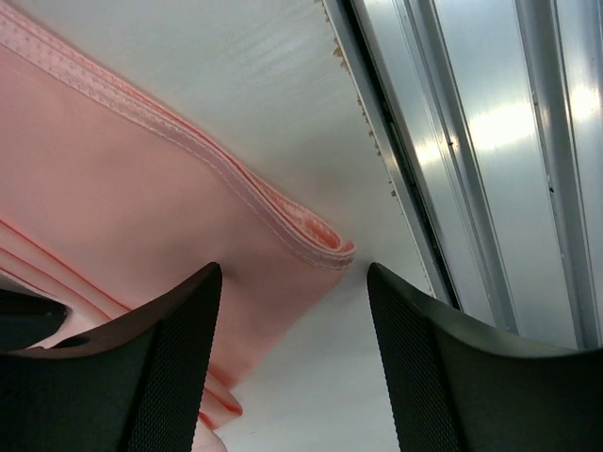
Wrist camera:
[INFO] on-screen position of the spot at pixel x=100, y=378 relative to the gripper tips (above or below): below
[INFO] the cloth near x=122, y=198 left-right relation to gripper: left
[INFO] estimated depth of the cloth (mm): 140
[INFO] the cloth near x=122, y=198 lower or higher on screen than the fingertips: higher
